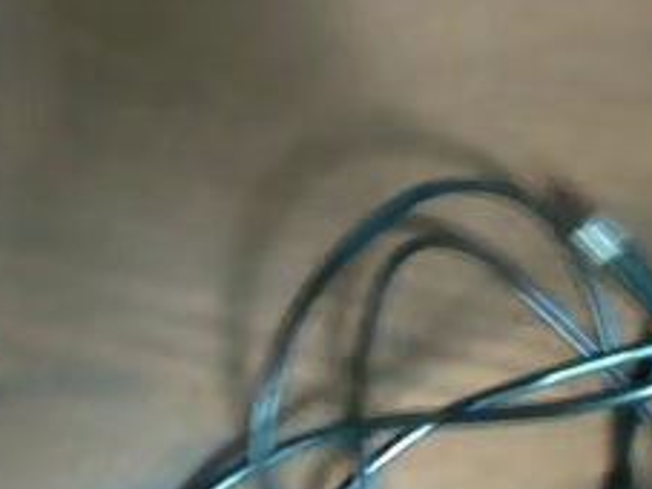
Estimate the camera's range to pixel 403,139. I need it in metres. Its depth is about 0.269 metres.
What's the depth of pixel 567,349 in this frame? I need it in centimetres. Somewhere near 27.9 centimetres.
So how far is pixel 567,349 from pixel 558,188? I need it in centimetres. Approximately 5.0 centimetres.
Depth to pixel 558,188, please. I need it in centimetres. That's 28.3 centimetres.
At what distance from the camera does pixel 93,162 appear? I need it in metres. Roughly 0.245 metres.
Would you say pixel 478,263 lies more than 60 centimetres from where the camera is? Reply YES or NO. NO
